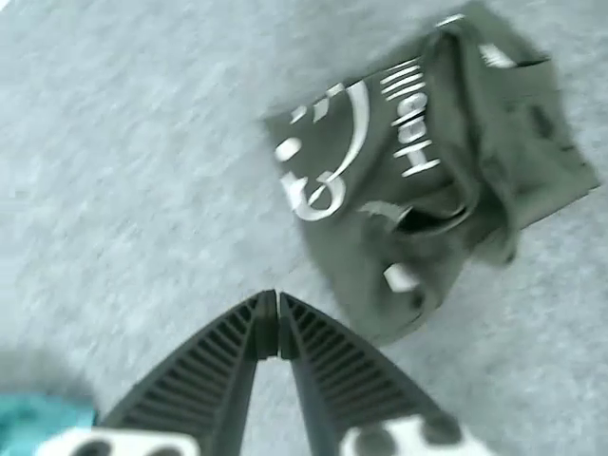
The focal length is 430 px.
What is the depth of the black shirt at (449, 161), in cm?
26.5
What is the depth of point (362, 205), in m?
0.263
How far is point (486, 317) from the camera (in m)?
0.269
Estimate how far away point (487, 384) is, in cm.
26.7
